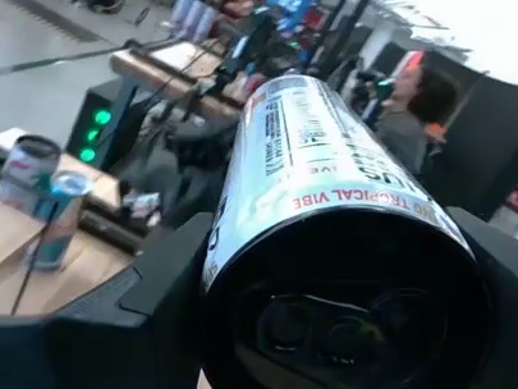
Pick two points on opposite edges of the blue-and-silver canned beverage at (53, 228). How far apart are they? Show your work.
Actual size ≈ 14.4 cm
Opposite edges: (39, 269), (74, 172)
Apparent size = √((74 - 39)² + (269 - 172)²) = 103 px
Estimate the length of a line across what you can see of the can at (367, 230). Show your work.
Actual size ≈ 4.8 cm
Opposite edges: (211, 230), (459, 230)
Apparent size = 459 - 211 = 248 px
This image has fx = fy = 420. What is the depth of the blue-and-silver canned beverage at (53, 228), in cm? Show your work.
Depth = focal length · actual size / apparent size = 420 · 14.4 / 103 = 58.7 cm
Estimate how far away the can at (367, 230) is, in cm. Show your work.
Depth = focal length · actual size / apparent size = 420 · 4.8 / 248 = 8.1 cm
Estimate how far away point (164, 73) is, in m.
1.733
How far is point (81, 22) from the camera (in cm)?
449.1
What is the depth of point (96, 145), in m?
2.024
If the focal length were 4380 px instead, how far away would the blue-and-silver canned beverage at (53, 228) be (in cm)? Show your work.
Depth = focal length · actual size / apparent size = 4380 · 14.4 / 103 = 612.3 cm
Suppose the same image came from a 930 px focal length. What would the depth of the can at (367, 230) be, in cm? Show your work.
Depth = focal length · actual size / apparent size = 930 · 4.8 / 248 = 18.0 cm
